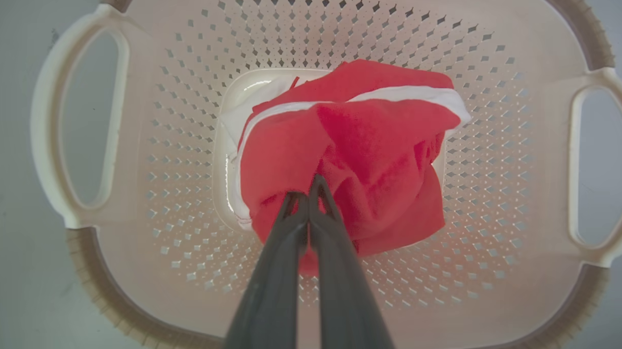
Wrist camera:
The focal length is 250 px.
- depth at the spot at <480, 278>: 0.199 m
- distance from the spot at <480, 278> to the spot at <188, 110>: 0.279 m
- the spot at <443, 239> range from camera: 0.259 m
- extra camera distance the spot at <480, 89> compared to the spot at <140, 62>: 0.065 m
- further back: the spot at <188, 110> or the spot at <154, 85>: the spot at <188, 110>
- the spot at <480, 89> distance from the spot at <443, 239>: 0.153 m
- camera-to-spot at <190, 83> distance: 0.206 m
